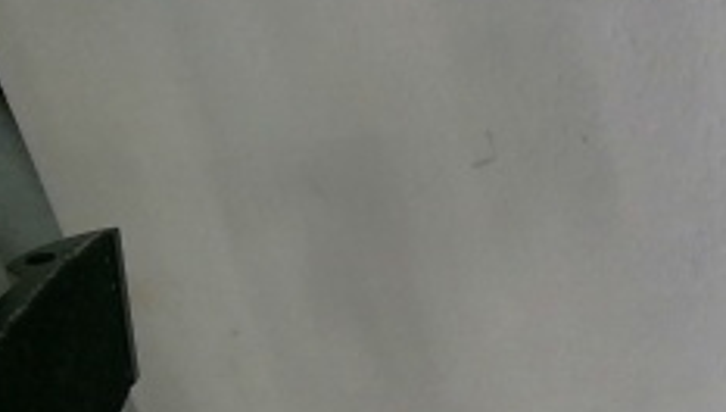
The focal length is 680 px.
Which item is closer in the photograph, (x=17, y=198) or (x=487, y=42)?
(x=487, y=42)

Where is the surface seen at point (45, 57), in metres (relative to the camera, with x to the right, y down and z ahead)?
(-0.069, -0.032, 0.148)

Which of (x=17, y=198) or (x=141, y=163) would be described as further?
(x=17, y=198)

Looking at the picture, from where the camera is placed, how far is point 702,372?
0.518ft

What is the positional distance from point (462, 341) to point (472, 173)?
1.57 inches

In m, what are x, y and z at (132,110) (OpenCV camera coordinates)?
(-0.050, -0.021, 0.149)

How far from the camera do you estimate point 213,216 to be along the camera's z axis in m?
0.154

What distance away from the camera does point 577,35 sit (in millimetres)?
143

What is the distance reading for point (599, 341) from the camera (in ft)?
0.515

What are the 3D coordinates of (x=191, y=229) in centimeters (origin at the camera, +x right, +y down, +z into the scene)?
(-3.9, 0.5, 15.4)

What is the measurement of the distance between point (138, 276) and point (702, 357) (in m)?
0.133

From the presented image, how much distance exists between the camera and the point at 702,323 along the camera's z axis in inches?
6.12

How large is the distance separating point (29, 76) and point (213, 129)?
0.136 feet

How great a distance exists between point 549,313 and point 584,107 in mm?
47

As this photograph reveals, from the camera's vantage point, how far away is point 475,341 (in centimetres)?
15.8

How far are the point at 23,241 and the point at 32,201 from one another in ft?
0.054

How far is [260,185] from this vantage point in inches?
5.98

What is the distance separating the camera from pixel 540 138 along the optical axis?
148 millimetres

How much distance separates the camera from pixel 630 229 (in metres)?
0.151
